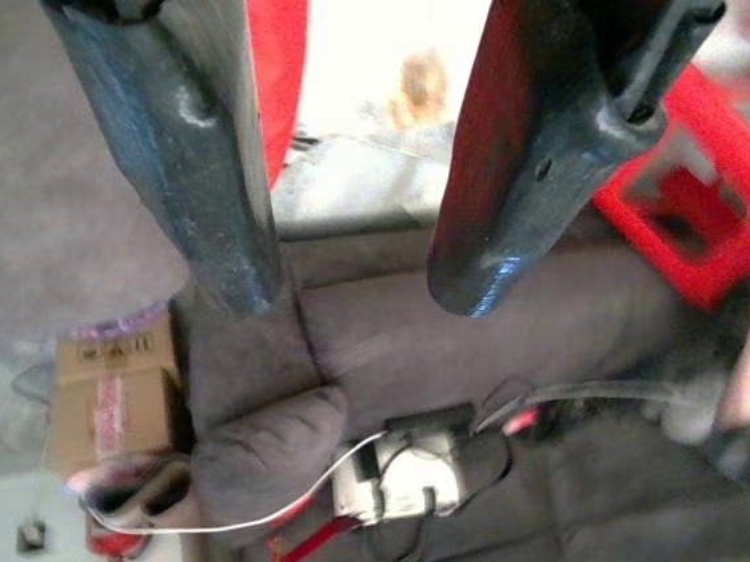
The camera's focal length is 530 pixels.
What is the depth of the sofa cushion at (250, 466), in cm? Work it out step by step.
True size: about 27.0 cm
Endpoints: (196, 488), (343, 429)
Apparent size = sqrt((343 - 196)^2 + (488 - 429)^2) = 158 px
Distance = focal length * true size / apparent size = 530 * 27.0 / 158 = 90.6 cm
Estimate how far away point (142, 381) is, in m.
1.098
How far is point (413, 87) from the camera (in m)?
0.984
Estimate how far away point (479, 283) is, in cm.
8.7
